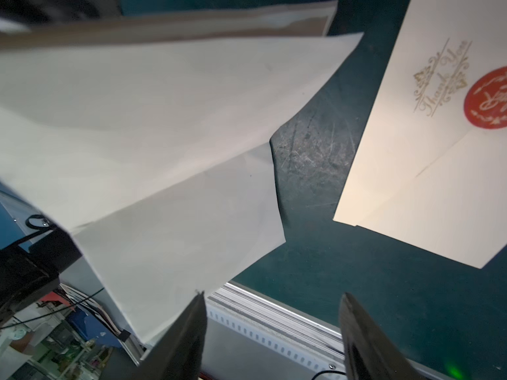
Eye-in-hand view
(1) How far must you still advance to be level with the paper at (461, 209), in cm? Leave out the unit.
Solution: 6.6
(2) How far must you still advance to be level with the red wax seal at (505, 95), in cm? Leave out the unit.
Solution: 6.0
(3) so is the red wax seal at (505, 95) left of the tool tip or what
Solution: No.
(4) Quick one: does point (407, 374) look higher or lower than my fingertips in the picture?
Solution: Lower.
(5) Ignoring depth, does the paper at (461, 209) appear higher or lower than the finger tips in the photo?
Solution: Higher.
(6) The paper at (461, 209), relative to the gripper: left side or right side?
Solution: right
